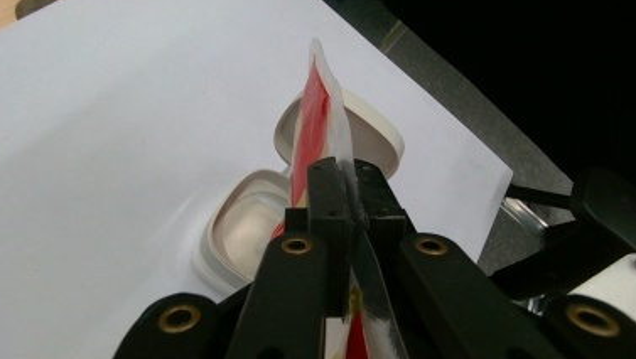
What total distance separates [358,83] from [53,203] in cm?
33.3

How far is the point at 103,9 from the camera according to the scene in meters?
0.35

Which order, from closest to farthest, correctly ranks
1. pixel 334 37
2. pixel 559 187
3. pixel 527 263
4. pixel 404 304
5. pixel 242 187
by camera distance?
pixel 404 304 < pixel 242 187 < pixel 334 37 < pixel 527 263 < pixel 559 187

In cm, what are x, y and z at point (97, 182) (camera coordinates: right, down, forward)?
(-18.4, 0.3, 29.5)

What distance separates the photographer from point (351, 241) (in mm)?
86

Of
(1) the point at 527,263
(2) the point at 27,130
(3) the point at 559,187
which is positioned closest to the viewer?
(2) the point at 27,130

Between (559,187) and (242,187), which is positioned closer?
(242,187)

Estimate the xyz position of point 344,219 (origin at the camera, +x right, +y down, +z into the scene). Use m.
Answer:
(0.006, 0.009, 0.083)

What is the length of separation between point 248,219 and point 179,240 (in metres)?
0.06

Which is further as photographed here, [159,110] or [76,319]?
[159,110]

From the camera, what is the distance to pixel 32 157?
283 millimetres

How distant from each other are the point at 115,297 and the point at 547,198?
4.556ft

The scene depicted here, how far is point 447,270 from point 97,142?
324 mm

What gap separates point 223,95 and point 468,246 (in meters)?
0.32

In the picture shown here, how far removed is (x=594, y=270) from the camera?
1.552ft

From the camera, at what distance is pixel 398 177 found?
41.7 centimetres

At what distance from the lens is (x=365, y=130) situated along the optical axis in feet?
0.66

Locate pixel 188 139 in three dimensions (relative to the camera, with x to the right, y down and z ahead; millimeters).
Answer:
(-122, -38, 339)

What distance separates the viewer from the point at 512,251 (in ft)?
4.54

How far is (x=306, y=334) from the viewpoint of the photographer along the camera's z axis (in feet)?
0.17

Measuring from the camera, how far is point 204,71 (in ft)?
1.21

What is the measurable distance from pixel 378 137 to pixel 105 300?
237 mm
